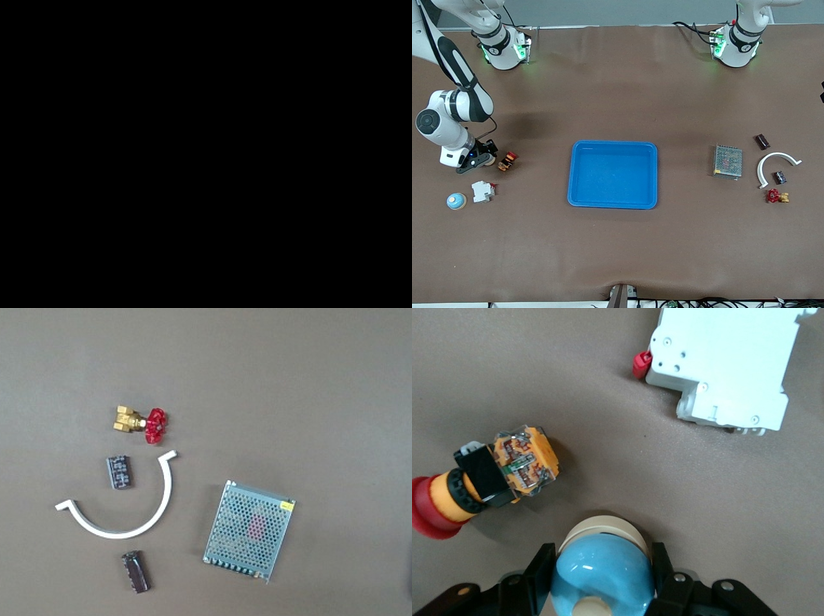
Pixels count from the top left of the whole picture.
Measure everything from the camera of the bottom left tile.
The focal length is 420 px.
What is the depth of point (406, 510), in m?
0.626
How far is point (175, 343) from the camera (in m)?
0.610
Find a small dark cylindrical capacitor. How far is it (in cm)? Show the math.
Location: (135, 572)
Opposite edges: (129, 551), (141, 592)
Span in pixels = √((141 - 129)² + (592 - 551)²) = 43 px
Actual span ≈ 6.7 cm
Depth = focal length × actual span / span in pixels = 420 × 6.7 / 43 = 65.4 cm
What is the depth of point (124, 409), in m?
0.607
